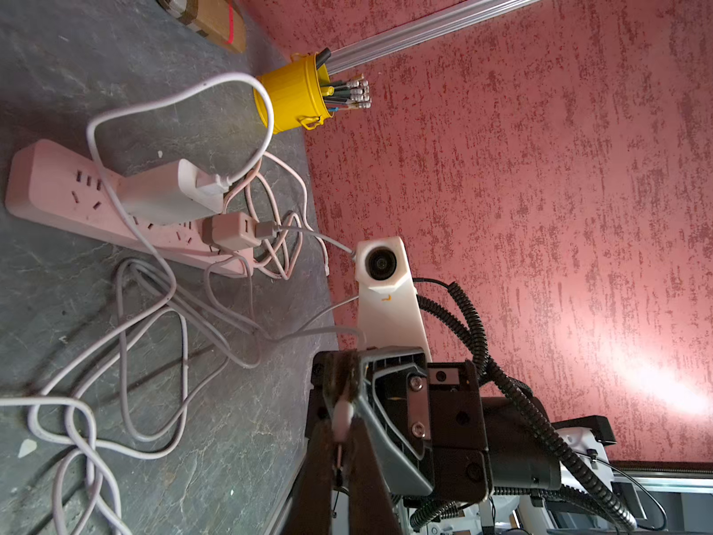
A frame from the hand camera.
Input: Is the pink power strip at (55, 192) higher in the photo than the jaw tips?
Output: yes
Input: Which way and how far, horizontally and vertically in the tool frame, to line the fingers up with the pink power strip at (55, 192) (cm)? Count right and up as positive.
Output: -17.5, 4.2
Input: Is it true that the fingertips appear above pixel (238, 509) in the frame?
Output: yes
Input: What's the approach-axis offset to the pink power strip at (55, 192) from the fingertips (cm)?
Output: 12.2
